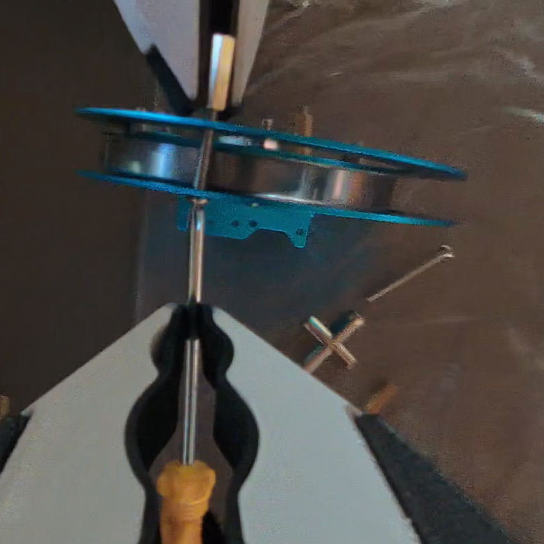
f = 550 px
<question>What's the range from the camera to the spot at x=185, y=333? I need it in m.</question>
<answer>About 0.132m from the camera.</answer>
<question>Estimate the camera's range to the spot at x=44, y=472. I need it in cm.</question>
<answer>The spot at x=44, y=472 sits about 7.5cm away.</answer>
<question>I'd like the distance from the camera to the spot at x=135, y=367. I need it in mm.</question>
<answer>Close to 102mm.</answer>
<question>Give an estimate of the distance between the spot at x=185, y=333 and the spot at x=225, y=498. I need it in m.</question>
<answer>~0.120m</answer>
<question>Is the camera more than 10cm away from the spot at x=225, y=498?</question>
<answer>Yes</answer>
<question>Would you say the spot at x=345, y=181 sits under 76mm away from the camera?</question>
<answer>No</answer>
